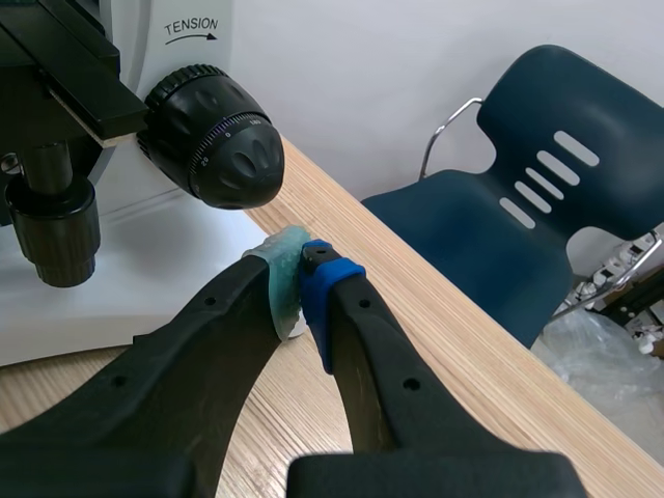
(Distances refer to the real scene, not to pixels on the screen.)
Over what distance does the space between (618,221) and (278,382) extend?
2.879 ft

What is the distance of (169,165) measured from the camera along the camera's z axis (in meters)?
0.180

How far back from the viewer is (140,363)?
0.069m

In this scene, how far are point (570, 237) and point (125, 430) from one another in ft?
3.731

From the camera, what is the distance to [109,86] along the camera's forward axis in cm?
10.7

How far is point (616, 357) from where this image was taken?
4.543 ft

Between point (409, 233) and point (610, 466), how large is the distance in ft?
1.993

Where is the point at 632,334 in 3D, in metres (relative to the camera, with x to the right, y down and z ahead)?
(1.060, 0.316, 1.445)

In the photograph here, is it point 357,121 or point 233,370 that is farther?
point 357,121

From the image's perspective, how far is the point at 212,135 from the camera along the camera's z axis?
0.168 meters

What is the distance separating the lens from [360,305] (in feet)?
0.303

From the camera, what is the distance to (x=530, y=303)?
858 mm

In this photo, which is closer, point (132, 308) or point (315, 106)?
point (132, 308)

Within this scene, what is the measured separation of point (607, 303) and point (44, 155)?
1.749m

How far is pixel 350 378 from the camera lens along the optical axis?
0.088 metres

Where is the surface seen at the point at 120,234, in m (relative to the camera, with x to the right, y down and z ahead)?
(-0.113, -0.006, 0.210)

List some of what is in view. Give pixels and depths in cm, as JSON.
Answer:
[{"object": "little knob", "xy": [253, 167], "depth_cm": 17.3}]

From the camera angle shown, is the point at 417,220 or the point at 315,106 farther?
the point at 315,106
